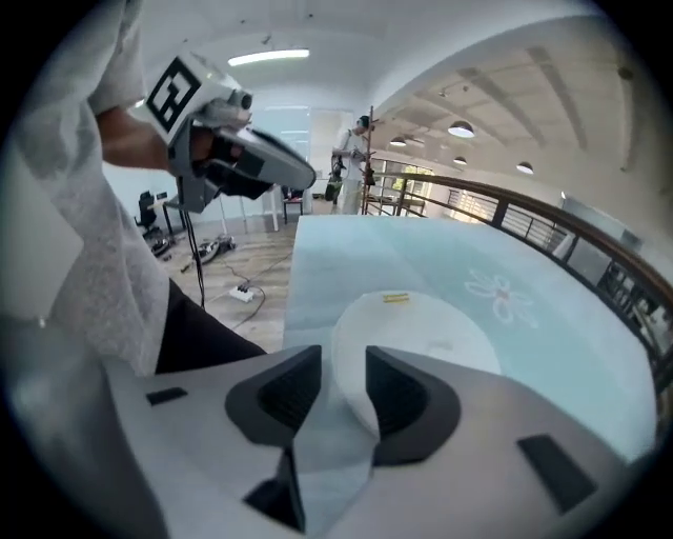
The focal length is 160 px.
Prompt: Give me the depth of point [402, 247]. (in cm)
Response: 34 centimeters

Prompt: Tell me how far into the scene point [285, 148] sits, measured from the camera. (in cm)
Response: 14 centimeters

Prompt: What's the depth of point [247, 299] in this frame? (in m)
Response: 1.10 meters

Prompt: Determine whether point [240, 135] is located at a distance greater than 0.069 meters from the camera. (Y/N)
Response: Y

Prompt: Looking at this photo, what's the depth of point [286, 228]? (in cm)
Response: 245 centimeters

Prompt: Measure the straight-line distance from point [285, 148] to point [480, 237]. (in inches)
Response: 26 inches

